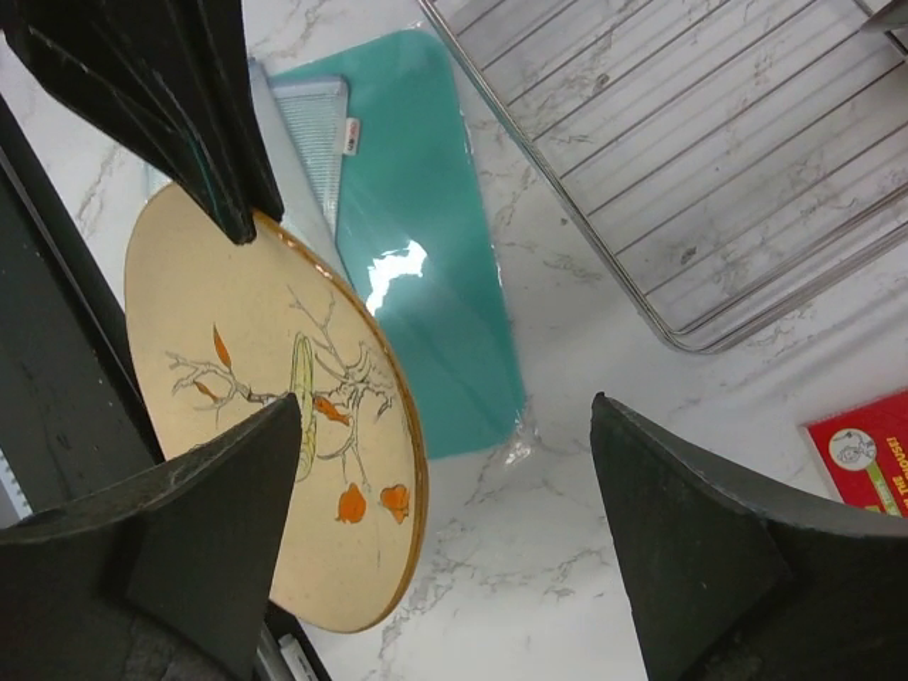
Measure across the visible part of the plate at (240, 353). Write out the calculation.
True size ≈ 18.8 cm
Opposite edges: (140, 214), (412, 577)
Apparent size = sqrt((412 - 140)^2 + (577 - 214)^2) = 454 px
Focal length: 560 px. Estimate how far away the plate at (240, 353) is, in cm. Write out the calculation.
Distance = focal length * true size / apparent size = 560 * 18.8 / 454 = 23.2 cm
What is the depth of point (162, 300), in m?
0.254
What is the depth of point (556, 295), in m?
0.363
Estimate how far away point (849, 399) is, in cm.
32.3
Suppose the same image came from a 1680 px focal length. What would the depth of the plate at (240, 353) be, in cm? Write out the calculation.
Distance = focal length * true size / apparent size = 1680 * 18.8 / 454 = 69.6 cm
